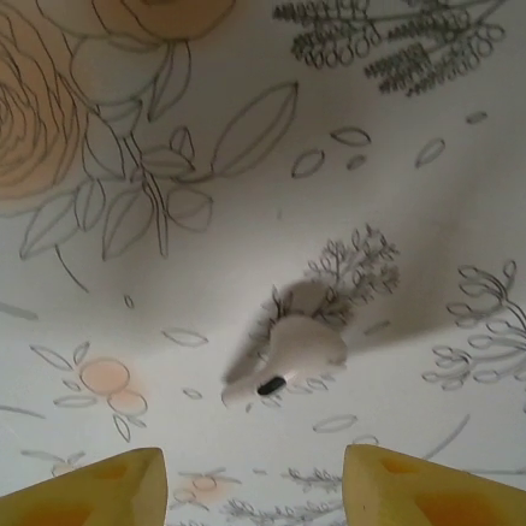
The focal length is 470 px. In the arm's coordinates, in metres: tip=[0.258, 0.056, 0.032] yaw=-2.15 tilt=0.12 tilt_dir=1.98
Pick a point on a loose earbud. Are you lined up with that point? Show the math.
Loose earbud: at (300, 349)
Going straight down, the gripper lands at: (259, 392)
Error right in the image ≈ 0.008 m
Error up in the image ≈ 0.020 m
Image right, in the arm's axes = (cos(yaw), sin(yaw)) = (cos(-2.15), sin(-2.15)) = (-0.547, -0.837)
Image up, in the arm's axes = (-sin(yaw), cos(yaw)) = (0.837, -0.547)
Move = error right · image right + error up · image up = 0.008 · (-0.547, -0.837) + 0.020 · (0.837, -0.547) = (0.012, -0.018) m
Target = tip + move = (0.258, 0.056) + (0.012, -0.018) = (0.270, 0.038) m
Length of the move = √(0.012² + (-0.018)²) = 0.022 m
Lined up (within 0.02 m)? 0.022 ≥ 0.02, so no
